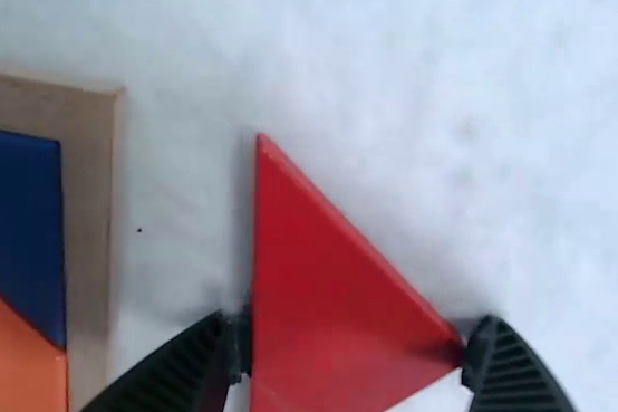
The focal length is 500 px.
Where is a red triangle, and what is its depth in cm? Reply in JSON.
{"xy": [348, 341], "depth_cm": 11.5}
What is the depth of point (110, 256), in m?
0.103
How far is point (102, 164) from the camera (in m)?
0.093
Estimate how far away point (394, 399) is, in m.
0.122
